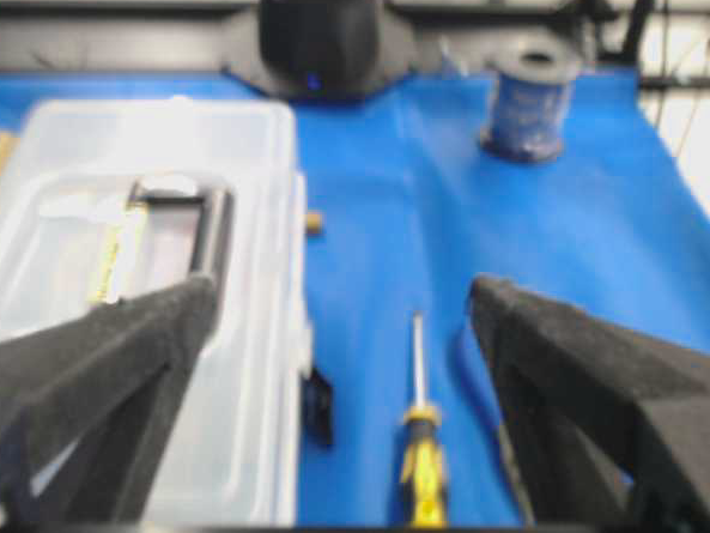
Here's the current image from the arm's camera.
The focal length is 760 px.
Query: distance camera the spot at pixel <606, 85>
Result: The spot at pixel <606, 85> sits about 763 millimetres away.
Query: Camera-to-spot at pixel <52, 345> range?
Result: That's 113 millimetres.
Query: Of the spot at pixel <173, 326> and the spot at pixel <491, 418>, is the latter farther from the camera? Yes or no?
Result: Yes
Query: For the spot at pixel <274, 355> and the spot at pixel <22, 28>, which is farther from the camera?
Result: The farther one is the spot at pixel <22, 28>.
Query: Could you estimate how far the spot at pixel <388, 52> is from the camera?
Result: Its depth is about 787 millimetres.
